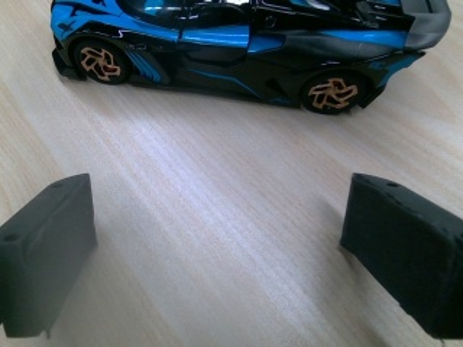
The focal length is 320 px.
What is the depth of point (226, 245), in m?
0.101
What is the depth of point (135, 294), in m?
0.094
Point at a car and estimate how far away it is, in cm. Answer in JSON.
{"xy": [308, 54], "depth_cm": 10.5}
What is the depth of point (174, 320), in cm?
9.0
